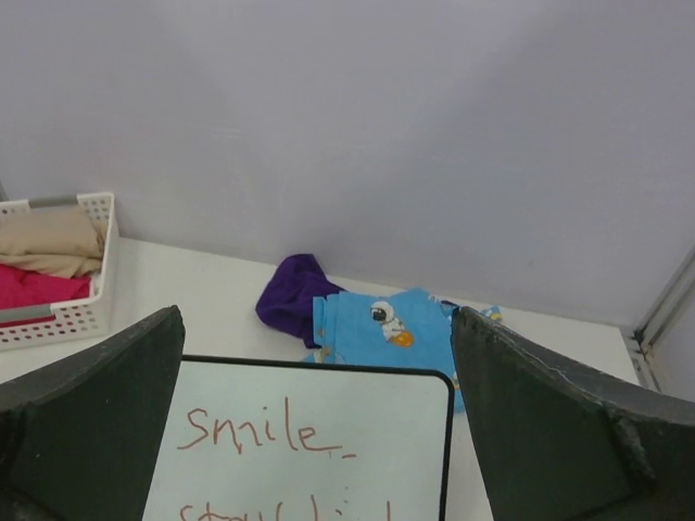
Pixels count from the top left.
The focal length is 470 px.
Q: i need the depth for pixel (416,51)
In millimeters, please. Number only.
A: 598
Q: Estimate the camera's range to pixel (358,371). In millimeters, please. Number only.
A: 420
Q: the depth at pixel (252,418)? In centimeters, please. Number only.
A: 42.1
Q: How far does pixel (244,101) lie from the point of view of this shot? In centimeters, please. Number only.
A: 67.3
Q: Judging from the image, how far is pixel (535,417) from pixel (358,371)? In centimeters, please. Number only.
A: 33.5
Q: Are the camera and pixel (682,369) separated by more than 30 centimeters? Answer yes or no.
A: Yes
